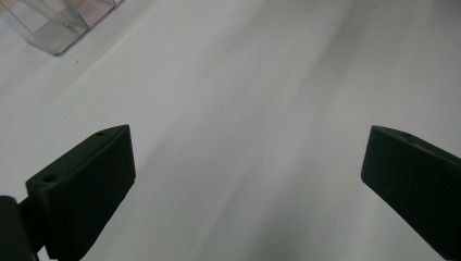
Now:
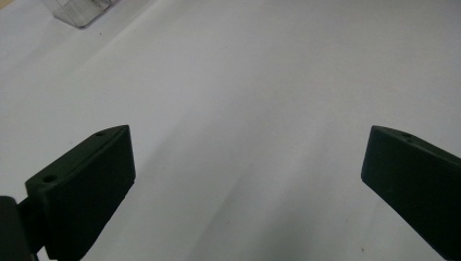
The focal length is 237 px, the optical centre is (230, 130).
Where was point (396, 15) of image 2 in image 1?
[376, 36]
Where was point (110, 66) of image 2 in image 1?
[88, 97]
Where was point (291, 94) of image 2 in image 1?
[277, 122]
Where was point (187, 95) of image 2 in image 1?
[170, 126]
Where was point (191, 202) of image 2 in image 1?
[178, 246]
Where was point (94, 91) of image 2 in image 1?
[71, 125]
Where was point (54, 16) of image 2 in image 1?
[28, 43]
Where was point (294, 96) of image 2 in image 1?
[279, 124]
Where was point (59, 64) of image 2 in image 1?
[33, 96]
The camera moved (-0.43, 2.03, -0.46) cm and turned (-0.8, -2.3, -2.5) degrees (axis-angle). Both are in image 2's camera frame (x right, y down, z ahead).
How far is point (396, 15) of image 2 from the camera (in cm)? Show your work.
Same point in image 1: (376, 36)
Lens distortion: small
Corrected for the turn = (376, 36) rotated by (0.8, 2.3, 2.5) degrees = (395, 36)
Disparity in y = 36 - 15 = 21 px
Pixels from centre = 36 - 130 = -94 px
Depth = (focal length * move down - pixels from centre * move ahead) / disparity = (237 * 2.03 - (-94) * (-0.46)) / 21 = (481.11 - 43.24) / 21 = 437.87 / 21 = 20.9 cm
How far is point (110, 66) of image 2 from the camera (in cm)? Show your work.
Same point in image 1: (88, 97)
Lens distortion: small
Corrected for the turn = (88, 97) rotated by (0.8, 2.3, 2.5) degrees = (102, 89)
Disparity in y = 89 - 66 = 23 px
Pixels from centre = 89 - 130 = -41 px
Depth = (focal length * move down - pixels from centre * move ahead) / disparity = (237 * 2.03 - (-41) * (-0.46)) / 23 = (481.11 - 18.86) / 23 = 462.25 / 23 = 20.1 cm
